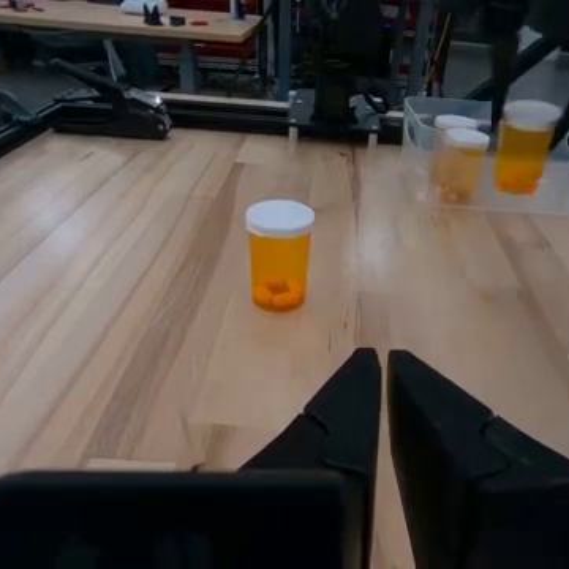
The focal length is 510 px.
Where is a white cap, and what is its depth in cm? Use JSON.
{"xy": [278, 218], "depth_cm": 34.0}
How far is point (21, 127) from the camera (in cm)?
63.4
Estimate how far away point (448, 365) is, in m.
0.33
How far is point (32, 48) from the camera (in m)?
3.81
